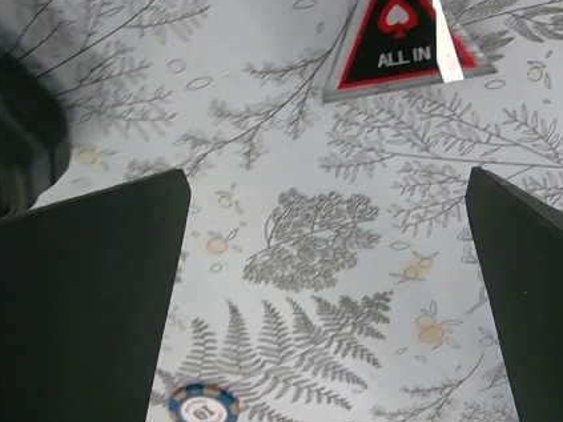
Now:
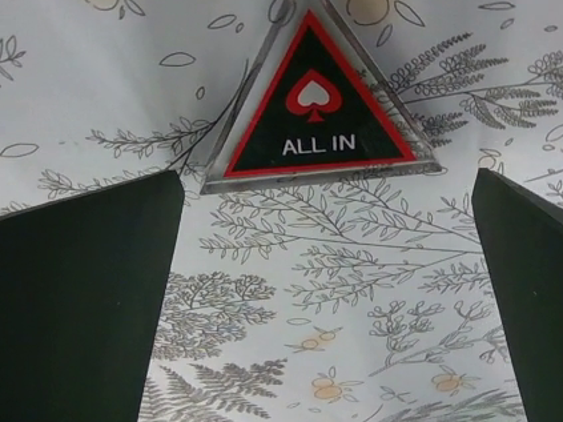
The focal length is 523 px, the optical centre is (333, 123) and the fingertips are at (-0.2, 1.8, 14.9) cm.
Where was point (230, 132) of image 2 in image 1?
[340, 53]
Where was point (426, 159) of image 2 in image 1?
[486, 67]
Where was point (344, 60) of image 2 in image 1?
out of view
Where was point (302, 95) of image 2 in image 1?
[389, 16]
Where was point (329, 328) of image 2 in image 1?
[426, 253]
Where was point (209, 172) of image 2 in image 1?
[326, 88]
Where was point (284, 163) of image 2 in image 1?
[379, 74]
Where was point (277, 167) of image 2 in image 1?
[375, 78]
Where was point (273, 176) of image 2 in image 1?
[372, 86]
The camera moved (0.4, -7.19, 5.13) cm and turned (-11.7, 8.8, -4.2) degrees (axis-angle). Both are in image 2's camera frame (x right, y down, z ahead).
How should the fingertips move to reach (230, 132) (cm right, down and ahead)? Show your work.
In image 1: (340, 53)
Lens distortion: small
Corrected for the turn = (340, 53) rotated by (11.7, -8.8, 4.2) degrees = (267, -64)
Shift in y = -64 − 132 = -196 px
Pixels from centre = -64 − 123 = -187 px
Depth = (focal length × move down − pixels from centre × move ahead) ÷ shift = (523 × (-7.19) − (-187) × 5.13) ÷ (-196) = (-3760.37 − (-959.31)) ÷ (-196) = -2801.06 ÷ (-196) = 14.3 cm
Right of the camera = (x − centre x) × depth ÷ focal length = (230 − 333) × 14.3 ÷ 523 = -2.8 cm
Down from the camera = (y − centre y) × depth ÷ focal length = (132 − 123) × 14.3 ÷ 523 = 0.2 cm
From the fingertips = (right, down, depth) − fingertips = (-2.8, 0.2, 14.3) − (-0.2, 1.8, 14.9) = (-2.6, -1.6, -0.6) cm
Would the fingertips close on that exact spot? maybe
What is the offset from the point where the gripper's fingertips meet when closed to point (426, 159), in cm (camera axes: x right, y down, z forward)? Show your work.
In image 1: (486, 67)
Lens distortion: small
Corrected for the turn = (486, 67) rotated by (11.7, -8.8, 4.2) degrees = (414, -33)
Shift in y = -33 − 159 = -192 px
Pixels from centre = -33 − 123 = -156 px
Depth = (focal length × move down − pixels from centre × move ahead) ÷ shift = (523 × (-7.19) − (-156) × 5.13) ÷ (-192) = (-3760.37 − (-800.28)) ÷ (-192) = -2960.09 ÷ (-192) = 15.4 cm
Right of the camera = (x − centre x) × depth ÷ focal length = (426 − 333) × 15.4 ÷ 523 = 2.7 cm
Down from the camera = (y − centre y) × depth ÷ focal length = (159 − 123) × 15.4 ÷ 523 = 1.1 cm
From the fingertips = (right, down, depth) − fingertips = (2.7, 1.1, 15.4) − (-0.2, 1.8, 14.9) = (2.9, -0.7, 0.5) cm
Would the fingertips close on that exact spot? maybe
